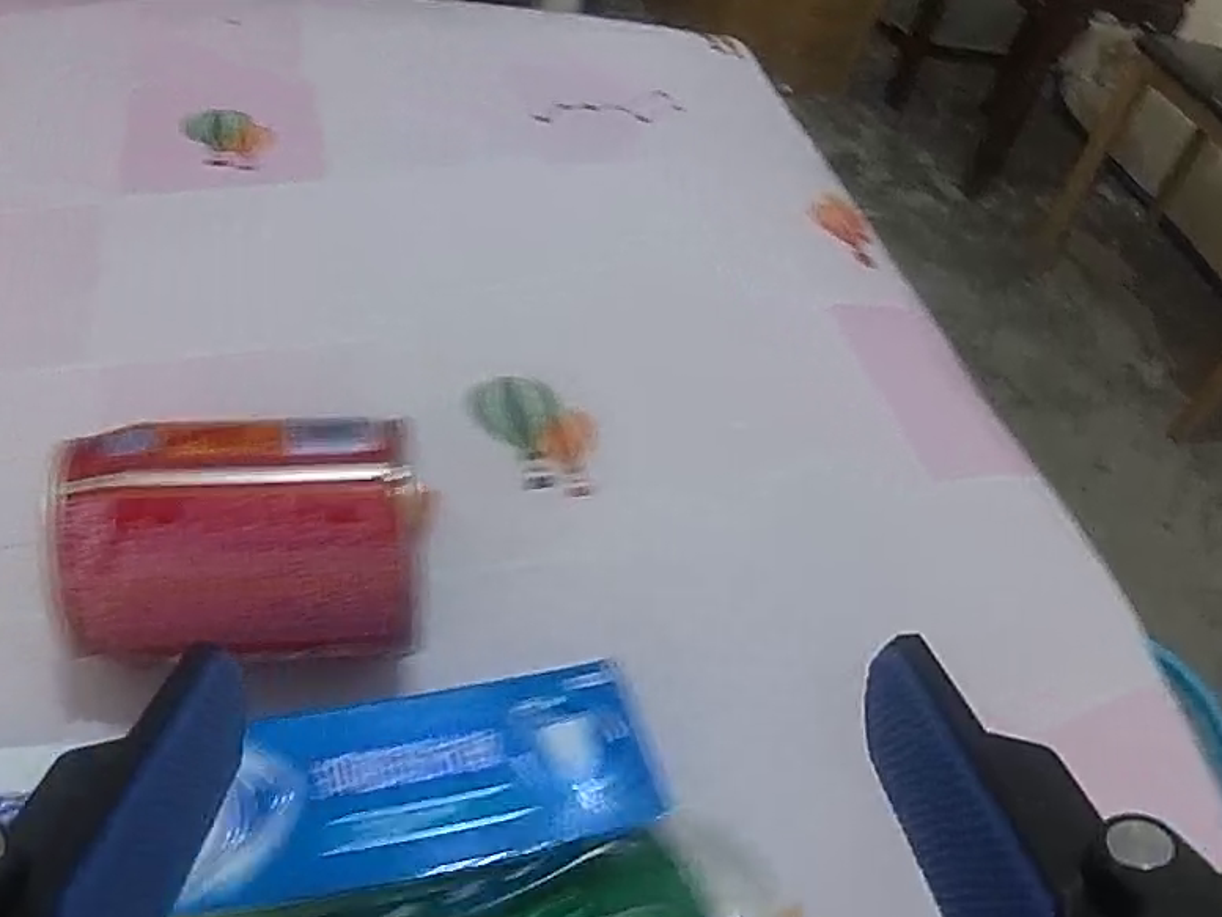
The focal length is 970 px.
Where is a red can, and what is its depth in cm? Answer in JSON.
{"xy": [236, 563], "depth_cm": 21.4}
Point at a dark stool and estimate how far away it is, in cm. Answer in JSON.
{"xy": [1059, 21], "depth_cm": 118.8}
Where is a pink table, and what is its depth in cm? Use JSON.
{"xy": [272, 225], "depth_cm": 37.9}
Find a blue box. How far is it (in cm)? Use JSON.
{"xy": [445, 776], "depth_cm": 21.1}
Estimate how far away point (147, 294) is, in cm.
34.1
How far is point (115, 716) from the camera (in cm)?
23.4
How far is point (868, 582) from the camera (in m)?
0.31
